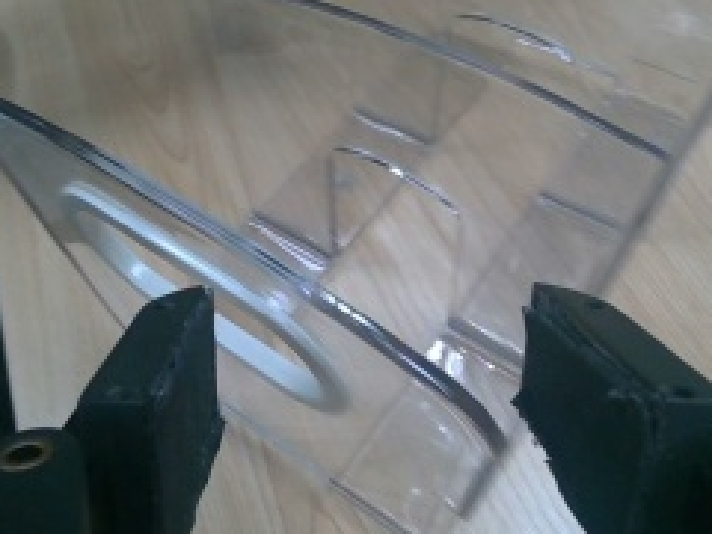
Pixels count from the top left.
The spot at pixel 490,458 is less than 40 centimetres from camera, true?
Yes.

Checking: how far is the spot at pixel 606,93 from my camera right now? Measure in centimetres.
32.8 centimetres.

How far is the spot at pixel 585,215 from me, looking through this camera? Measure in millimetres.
288 millimetres.

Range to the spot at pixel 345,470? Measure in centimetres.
23.0 centimetres.

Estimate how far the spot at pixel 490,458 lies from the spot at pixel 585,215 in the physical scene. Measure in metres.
0.119 metres.

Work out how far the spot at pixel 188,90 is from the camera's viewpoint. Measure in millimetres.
348 millimetres.

